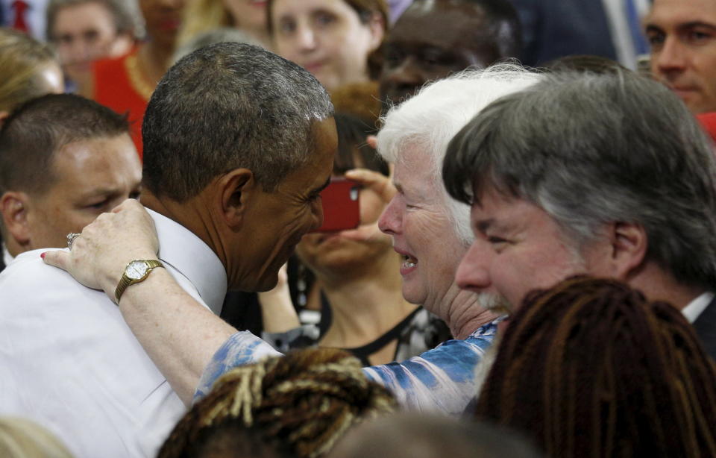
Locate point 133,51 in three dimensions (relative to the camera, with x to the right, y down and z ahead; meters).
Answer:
(-1.25, -0.99, 11.65)

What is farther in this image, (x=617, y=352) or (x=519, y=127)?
(x=519, y=127)

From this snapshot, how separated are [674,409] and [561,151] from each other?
26.8 inches

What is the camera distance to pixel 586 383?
3.03 meters

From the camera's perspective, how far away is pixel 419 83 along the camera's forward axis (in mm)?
8680

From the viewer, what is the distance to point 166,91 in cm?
494

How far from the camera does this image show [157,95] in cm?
499

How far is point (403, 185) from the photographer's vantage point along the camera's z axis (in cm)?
538

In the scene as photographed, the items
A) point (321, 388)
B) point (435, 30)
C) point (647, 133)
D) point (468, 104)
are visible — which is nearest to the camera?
point (321, 388)

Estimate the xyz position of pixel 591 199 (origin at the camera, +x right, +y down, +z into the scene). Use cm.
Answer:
(40, -5, 360)

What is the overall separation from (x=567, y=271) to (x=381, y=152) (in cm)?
189

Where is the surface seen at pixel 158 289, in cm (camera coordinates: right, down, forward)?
(-43, 13, 451)

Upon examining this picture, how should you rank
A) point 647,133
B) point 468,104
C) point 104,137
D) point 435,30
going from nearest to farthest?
point 647,133
point 468,104
point 104,137
point 435,30

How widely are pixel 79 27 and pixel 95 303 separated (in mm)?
9055

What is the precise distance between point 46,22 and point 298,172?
9.05 meters

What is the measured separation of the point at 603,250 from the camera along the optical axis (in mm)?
3674

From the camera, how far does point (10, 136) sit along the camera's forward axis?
6.97m

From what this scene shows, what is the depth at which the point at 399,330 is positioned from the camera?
7.66 metres

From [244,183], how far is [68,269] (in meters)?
0.46

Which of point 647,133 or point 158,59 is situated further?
point 158,59

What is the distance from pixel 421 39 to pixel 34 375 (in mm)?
4608

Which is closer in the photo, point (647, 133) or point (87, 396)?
point (647, 133)

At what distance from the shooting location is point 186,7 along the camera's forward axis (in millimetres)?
11719
